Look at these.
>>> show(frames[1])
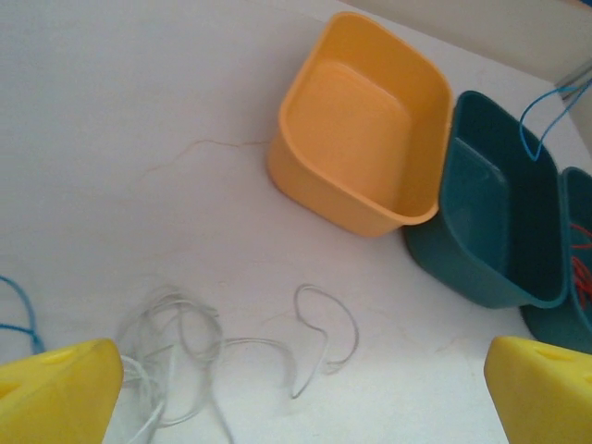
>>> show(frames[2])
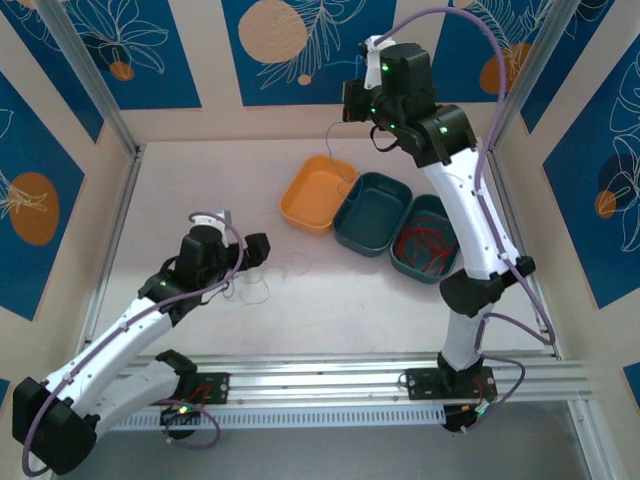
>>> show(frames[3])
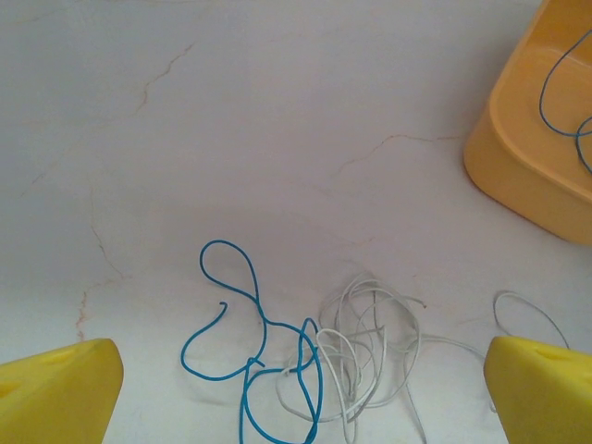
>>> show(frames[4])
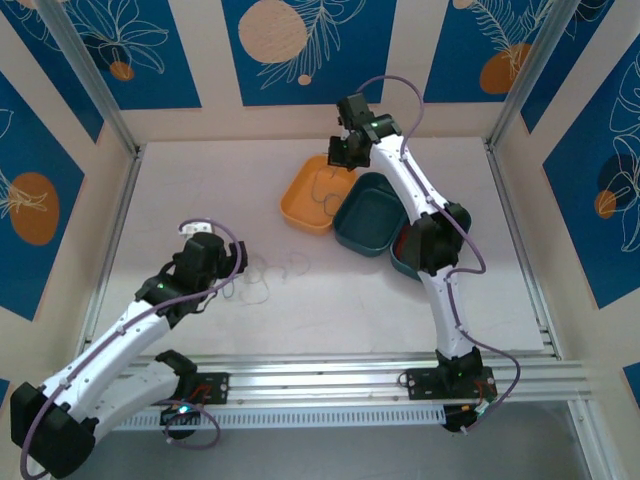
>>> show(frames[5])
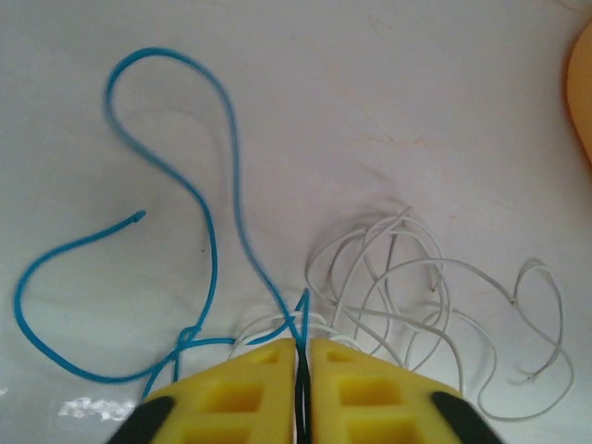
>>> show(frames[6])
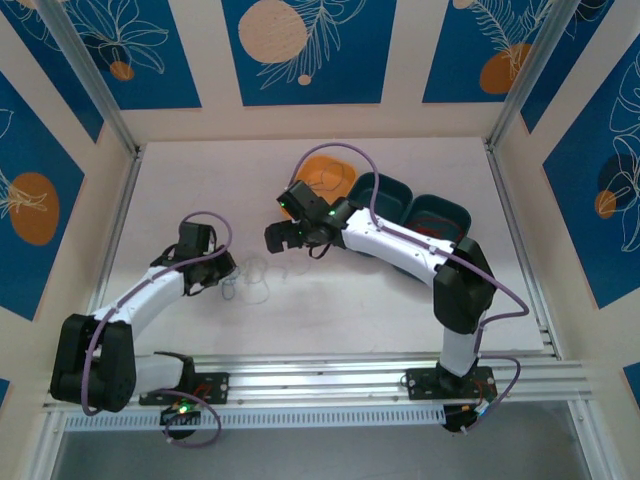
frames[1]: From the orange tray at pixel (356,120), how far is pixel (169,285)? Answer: It's about 27.6cm.
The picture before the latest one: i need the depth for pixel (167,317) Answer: Around 12.4cm.
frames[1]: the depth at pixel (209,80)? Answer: It's roughly 35.8cm from the lens.
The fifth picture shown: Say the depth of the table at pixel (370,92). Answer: The camera is 15.1cm from the table at pixel (370,92).
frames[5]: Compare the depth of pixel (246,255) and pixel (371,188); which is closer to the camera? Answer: The nearer one is pixel (246,255).
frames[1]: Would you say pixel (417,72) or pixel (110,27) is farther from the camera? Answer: My answer is pixel (417,72).
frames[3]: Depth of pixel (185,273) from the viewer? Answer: The camera is 25.6cm from pixel (185,273).
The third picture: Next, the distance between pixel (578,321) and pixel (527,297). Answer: Looks like 4.0cm.
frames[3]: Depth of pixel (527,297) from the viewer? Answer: About 27.4cm.
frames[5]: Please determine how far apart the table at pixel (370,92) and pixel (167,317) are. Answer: About 11.8cm apart.
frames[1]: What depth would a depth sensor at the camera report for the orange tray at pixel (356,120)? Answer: Estimated at 41.7cm.
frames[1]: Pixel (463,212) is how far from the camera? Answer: 42.8cm or so.
